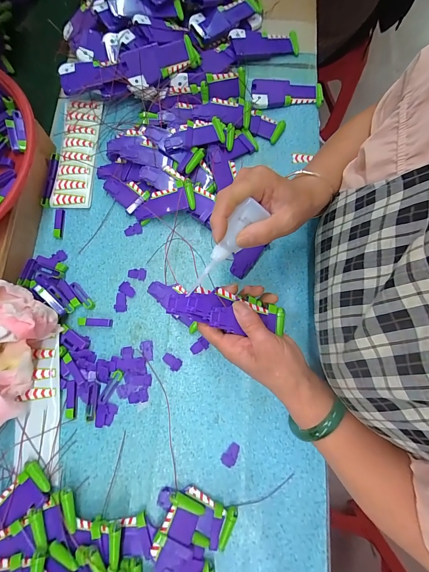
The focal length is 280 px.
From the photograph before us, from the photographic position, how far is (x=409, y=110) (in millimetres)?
253

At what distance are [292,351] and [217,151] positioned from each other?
0.30 meters

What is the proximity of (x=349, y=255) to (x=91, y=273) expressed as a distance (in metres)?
0.33

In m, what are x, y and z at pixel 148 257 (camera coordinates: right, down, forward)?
(-0.098, -0.043, 0.409)

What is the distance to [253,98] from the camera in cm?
45.7

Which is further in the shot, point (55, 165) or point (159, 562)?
point (55, 165)

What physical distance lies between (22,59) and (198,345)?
59.8cm

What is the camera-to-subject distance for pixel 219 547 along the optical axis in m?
0.34

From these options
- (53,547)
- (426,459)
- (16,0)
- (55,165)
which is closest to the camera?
(426,459)

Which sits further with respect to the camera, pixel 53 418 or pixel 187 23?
pixel 187 23

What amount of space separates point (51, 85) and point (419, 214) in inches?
23.22

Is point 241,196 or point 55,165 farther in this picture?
point 55,165

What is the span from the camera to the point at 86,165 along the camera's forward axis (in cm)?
42.1

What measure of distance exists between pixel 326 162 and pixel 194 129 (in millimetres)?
200

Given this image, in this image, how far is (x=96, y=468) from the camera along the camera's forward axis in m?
0.35

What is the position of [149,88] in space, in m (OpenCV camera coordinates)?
(-0.102, -0.308, 0.422)

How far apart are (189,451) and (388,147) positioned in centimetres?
39.7

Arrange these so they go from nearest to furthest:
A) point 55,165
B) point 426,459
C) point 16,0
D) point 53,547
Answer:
1. point 426,459
2. point 53,547
3. point 55,165
4. point 16,0

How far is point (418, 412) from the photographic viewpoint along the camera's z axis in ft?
0.73

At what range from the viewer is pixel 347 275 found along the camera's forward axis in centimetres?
26.9

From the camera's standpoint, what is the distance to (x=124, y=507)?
34.5cm

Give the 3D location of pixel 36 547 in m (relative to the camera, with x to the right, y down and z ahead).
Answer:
(-0.188, 0.274, 0.297)

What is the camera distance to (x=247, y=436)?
0.37 meters
